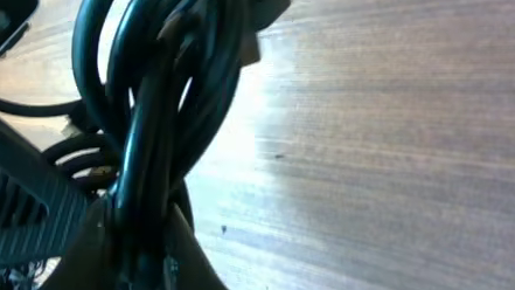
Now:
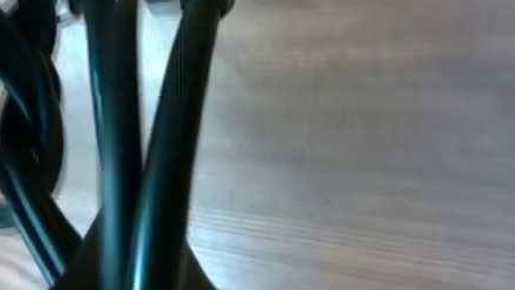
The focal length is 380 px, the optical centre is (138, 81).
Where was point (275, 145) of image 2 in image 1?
[378, 259]
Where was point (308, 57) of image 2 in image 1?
[432, 160]
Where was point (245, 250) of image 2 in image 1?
out of view
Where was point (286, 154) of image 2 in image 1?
[394, 274]
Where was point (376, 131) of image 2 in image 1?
out of view
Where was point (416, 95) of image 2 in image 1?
out of view
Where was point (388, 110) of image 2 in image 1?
out of view
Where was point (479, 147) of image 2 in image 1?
out of view
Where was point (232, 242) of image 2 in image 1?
out of view
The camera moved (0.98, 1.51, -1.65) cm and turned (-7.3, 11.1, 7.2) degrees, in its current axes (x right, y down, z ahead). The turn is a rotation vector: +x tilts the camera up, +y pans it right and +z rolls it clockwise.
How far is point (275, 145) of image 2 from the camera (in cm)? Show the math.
In image 1: (378, 259)
Lens distortion: small
Corrected for the turn = (378, 259) rotated by (7.3, -11.1, -7.2) degrees = (292, 167)
Disparity in y = 167 - 145 = 22 px
Pixels from centre = 167 - 81 = 86 px
Depth = (focal length * move down - pixels from centre * move ahead) / disparity = (380 * 1.51 - 86 * (-1.65)) / 22 = (573.8 - (-141.9)) / 22 = 715.7 / 22 = 32.5 cm
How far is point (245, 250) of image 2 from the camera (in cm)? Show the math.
In image 1: out of view, so can't triangulate
Depth: about 33.6 cm
